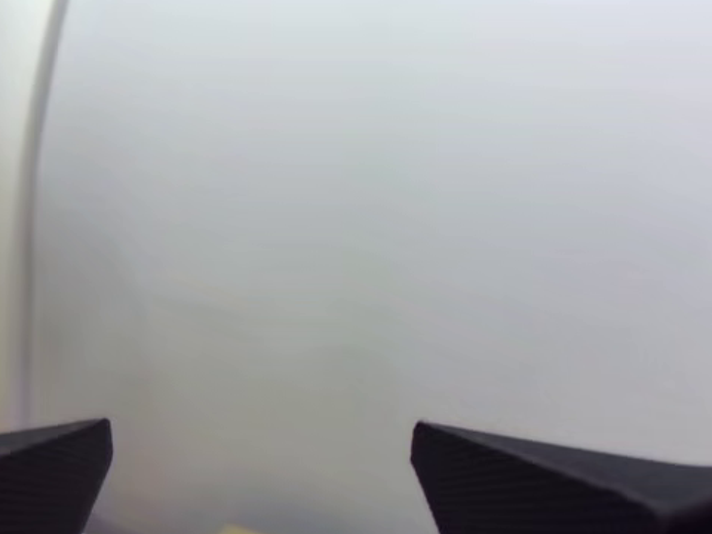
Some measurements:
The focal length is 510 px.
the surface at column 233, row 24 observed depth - 0.63 meters
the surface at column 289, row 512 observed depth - 0.65 meters
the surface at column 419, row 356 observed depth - 0.63 meters
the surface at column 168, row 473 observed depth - 0.67 meters
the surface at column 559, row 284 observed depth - 0.60 meters
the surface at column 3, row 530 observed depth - 0.05 meters
